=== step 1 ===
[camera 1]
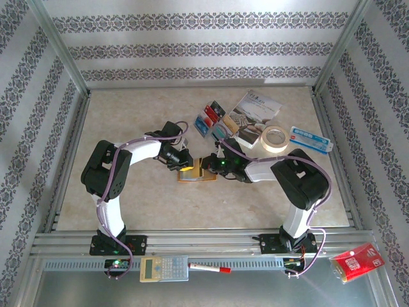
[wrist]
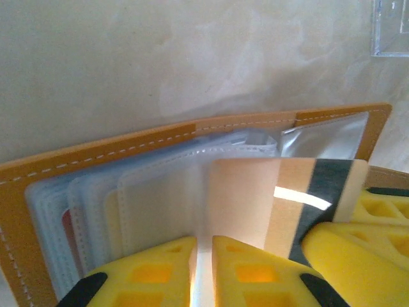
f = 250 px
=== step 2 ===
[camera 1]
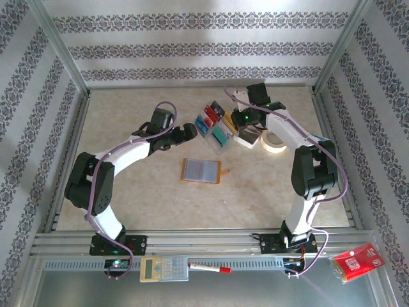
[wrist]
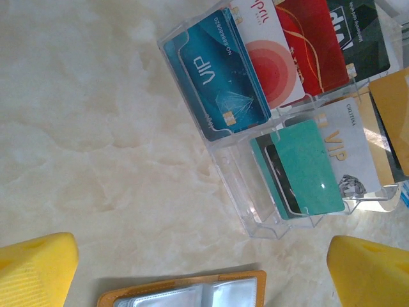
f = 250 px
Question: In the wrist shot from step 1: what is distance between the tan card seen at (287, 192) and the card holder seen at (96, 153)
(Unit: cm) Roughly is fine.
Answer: 6

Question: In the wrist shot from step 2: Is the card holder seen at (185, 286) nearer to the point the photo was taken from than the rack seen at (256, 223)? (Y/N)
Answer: Y

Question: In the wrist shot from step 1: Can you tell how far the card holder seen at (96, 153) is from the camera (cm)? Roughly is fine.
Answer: 6

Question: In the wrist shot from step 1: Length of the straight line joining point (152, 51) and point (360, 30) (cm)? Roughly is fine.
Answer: 10

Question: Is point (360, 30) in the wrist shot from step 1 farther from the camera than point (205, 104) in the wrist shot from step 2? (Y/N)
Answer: N

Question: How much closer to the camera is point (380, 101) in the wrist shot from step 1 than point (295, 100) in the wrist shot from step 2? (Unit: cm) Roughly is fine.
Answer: 4

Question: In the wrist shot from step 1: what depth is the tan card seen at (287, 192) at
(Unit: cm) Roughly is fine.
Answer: 9

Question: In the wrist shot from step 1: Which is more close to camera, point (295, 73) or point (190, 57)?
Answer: point (190, 57)

